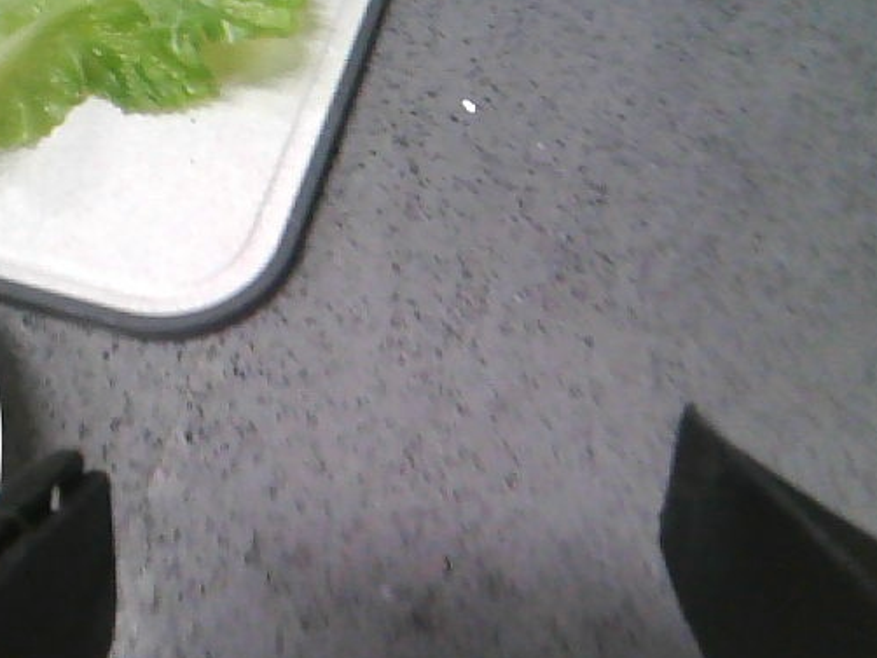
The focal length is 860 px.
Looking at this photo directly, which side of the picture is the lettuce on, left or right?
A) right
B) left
B
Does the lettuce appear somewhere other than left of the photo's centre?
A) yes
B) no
B
